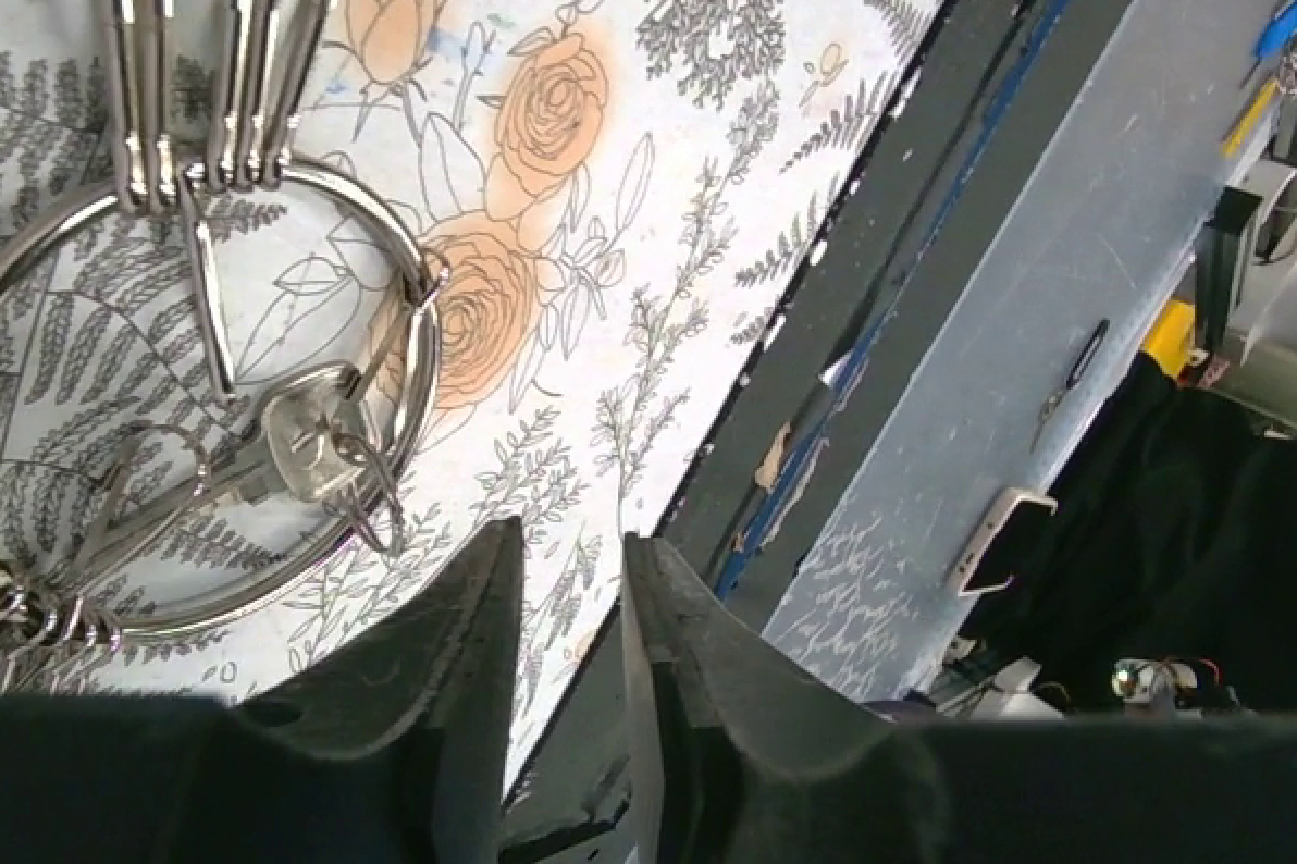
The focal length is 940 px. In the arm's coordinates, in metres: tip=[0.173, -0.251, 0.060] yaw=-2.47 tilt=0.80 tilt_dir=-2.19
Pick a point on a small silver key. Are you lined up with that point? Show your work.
Small silver key: at (299, 442)
Going straight down, the gripper lands at: (393, 423)
Offset right in the picture: about -0.018 m
Offset up in the picture: about 0.006 m (as if seen from straight overhead; perspective puts the point's pixel below the landing spot)
Picture right, in the arm's axes = (cos(yaw), sin(yaw)) = (cos(-2.47), sin(-2.47)) = (-0.783, -0.622)
Picture up, in the arm's axes = (-sin(yaw), cos(yaw)) = (0.622, -0.783)
Move = offset right * picture right + offset up * picture up = -0.018 * (-0.783, -0.622) + 0.006 * (0.622, -0.783) = (0.018, 0.006) m
Target = tip + move = (0.173, -0.251) + (0.018, 0.006) = (0.191, -0.245) m
Length of the move = sqrt(0.018^2 + 0.006^2) = 0.019 m
Lined up (within 0.02 m)? 0.019 < 0.02, so yes
